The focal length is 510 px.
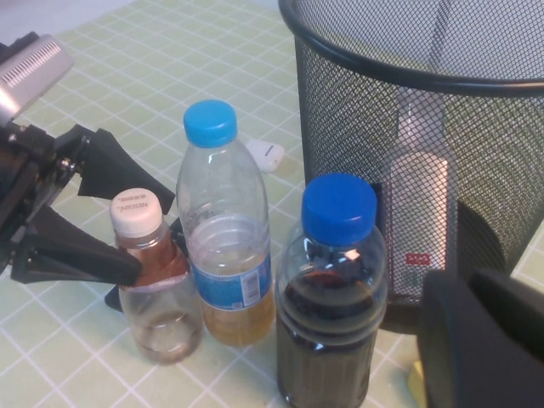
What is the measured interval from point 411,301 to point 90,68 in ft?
2.10

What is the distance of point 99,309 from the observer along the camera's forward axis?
19.47 inches

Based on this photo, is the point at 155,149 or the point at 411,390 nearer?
the point at 411,390

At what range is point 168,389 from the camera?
16.98 inches

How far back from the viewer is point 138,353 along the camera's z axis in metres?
0.46

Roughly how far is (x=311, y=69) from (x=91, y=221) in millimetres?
345

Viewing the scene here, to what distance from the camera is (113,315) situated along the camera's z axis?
1.607 feet

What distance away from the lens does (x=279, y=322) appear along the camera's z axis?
0.35 meters

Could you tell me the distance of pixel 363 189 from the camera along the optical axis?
0.29 metres

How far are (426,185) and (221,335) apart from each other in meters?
0.22

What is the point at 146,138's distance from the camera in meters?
0.68

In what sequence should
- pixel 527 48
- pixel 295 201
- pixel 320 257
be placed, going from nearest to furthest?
pixel 320 257
pixel 527 48
pixel 295 201

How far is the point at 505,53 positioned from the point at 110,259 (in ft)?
1.14

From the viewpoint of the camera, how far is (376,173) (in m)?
0.35

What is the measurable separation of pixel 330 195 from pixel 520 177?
0.13 meters

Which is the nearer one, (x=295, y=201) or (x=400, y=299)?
(x=400, y=299)

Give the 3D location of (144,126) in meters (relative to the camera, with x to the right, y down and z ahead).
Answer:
(-0.171, -0.121, 0.700)

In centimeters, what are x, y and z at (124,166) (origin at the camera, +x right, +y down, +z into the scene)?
(-10.8, -3.7, 38.5)

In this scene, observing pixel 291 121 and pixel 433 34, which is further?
pixel 291 121

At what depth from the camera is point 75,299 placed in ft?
1.66

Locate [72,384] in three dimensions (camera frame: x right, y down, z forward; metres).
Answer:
(-0.166, 0.143, 0.438)

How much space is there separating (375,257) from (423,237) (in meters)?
0.08

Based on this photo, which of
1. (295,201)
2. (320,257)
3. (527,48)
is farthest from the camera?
(295,201)
